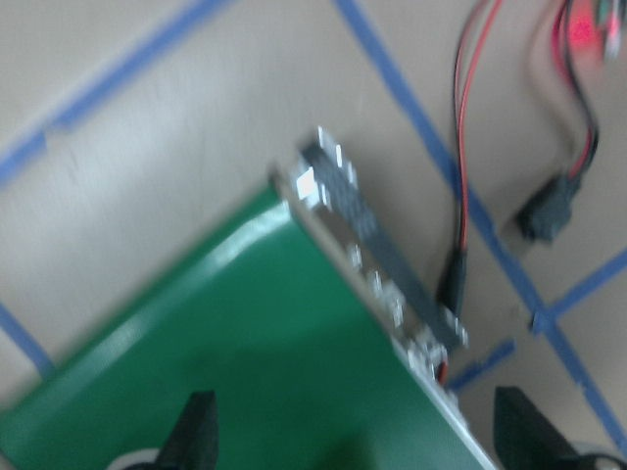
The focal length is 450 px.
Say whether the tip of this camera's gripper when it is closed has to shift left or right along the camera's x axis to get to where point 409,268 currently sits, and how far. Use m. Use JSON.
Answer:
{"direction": "right", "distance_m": 0.028}

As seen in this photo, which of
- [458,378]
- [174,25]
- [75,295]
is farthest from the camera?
[458,378]

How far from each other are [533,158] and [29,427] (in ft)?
0.884

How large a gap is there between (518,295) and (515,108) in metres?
0.105

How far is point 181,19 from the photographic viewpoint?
0.223 meters

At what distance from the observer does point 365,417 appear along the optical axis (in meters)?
0.189

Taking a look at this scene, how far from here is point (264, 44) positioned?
0.227 m

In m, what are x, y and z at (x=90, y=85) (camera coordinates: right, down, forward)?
(-0.112, -0.075, 0.226)

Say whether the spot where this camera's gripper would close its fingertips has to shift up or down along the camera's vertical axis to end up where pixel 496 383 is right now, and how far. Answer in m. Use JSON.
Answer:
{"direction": "down", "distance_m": 0.031}

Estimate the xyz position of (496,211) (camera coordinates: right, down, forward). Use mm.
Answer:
(100, -14, 253)

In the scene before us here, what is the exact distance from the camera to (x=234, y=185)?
239 mm

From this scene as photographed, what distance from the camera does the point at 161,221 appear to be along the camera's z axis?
0.240 m

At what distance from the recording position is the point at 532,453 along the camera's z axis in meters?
0.118

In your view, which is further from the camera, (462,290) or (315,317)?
(462,290)

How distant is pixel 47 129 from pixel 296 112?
126 millimetres

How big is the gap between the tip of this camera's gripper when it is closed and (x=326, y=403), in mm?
29

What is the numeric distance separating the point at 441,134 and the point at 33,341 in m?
0.248

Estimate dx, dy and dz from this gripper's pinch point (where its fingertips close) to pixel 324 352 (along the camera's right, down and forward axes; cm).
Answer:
(-0.9, -1.1, 2.1)

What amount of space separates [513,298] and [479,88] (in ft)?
0.393

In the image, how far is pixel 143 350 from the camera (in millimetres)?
176

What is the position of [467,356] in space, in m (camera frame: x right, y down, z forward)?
(0.090, 0.071, 0.269)

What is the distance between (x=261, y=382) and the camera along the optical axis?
7.17 inches

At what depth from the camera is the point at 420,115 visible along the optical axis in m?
0.240

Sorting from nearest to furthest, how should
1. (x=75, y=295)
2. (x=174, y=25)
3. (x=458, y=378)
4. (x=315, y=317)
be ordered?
(x=315, y=317) → (x=174, y=25) → (x=75, y=295) → (x=458, y=378)

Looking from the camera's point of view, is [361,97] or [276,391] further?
[361,97]

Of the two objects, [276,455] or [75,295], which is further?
[75,295]

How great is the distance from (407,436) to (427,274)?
94mm
